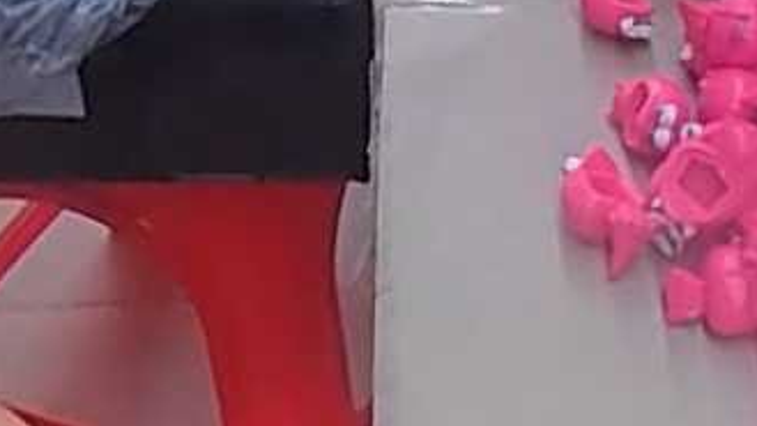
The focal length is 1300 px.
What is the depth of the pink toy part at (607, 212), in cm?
38.8
